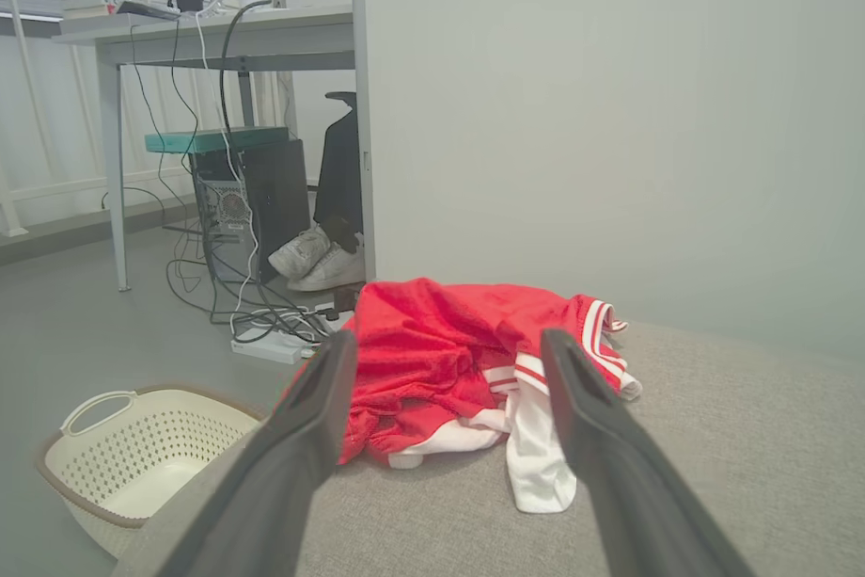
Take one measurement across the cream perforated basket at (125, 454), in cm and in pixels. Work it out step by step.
Actual span ≈ 25.0 cm
Endpoints: (69, 508), (196, 389)
Apparent span = √((196 - 69)² + (508 - 389)²) = 174 px
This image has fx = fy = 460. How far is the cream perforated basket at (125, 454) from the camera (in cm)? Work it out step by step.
Distance = focal length · actual span / apparent span = 460 · 25.0 / 174 = 66.1 cm
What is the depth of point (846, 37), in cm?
55.8
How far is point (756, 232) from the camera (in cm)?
67.7
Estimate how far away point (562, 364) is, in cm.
9.0
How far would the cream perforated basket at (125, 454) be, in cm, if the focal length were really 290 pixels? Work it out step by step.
Distance = focal length · actual span / apparent span = 290 · 25.0 / 174 = 41.7 cm
